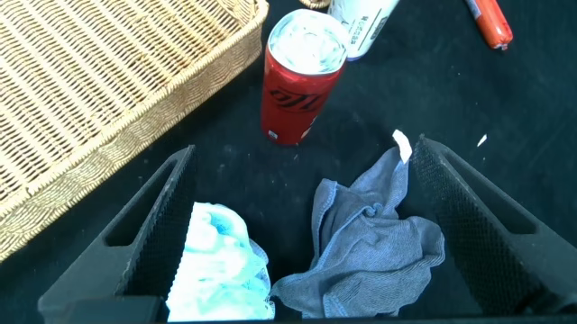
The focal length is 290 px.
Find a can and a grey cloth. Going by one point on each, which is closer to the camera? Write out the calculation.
Can: at (305, 52), depth ≈ 19.1 cm
Grey cloth: at (377, 250), depth ≈ 26.0 cm
Compare the depths: 19.1 < 26.0
Closer: can
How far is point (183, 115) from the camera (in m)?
0.315
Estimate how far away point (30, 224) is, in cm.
25.1
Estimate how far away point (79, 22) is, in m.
0.323
